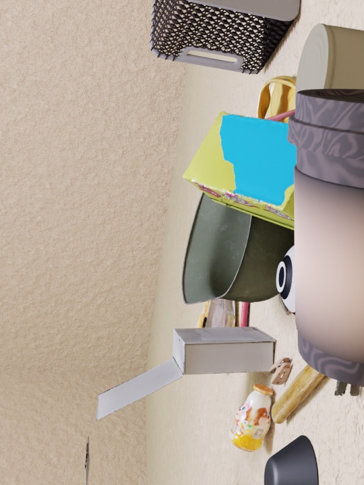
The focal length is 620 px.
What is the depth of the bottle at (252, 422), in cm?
106.0
